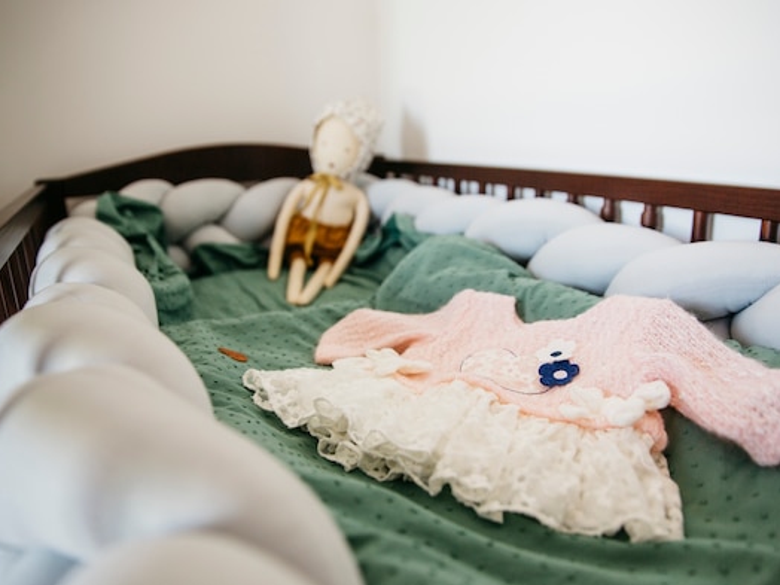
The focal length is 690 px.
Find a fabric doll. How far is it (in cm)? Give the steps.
Position in the image: (326, 203)
Opposite edges: (295, 304), (359, 100)
Size in pixels = sqrt((359 - 295)^2 + (304 - 100)^2) = 214 px
Real size ≈ 36.7 cm
Depth = focal length * real size / size in pixels = 690 * 36.7 / 214 = 118.3 cm
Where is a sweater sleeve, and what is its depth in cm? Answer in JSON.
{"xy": [739, 389], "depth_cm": 51.5}
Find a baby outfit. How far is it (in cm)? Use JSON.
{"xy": [539, 407], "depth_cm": 58.7}
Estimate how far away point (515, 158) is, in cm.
106.5
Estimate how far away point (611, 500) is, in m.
0.476
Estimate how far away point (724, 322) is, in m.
0.659
